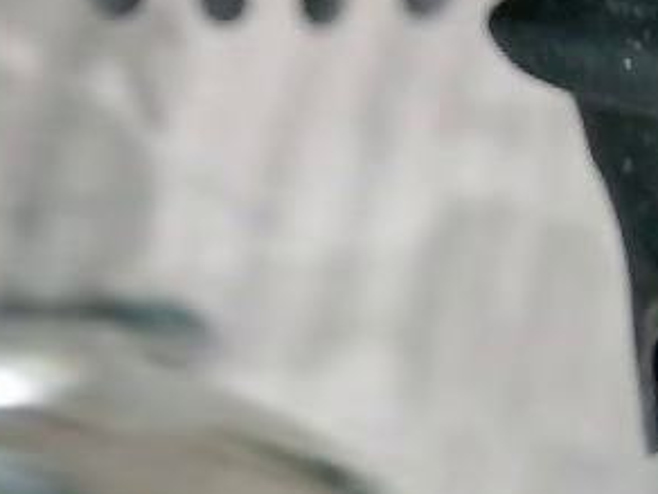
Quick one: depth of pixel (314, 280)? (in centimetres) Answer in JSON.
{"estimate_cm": 60.9}
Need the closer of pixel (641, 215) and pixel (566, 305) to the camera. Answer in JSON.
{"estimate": "pixel (641, 215)"}
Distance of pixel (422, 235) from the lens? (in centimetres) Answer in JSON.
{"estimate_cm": 63.7}
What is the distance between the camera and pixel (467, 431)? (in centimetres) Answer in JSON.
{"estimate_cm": 67.6}
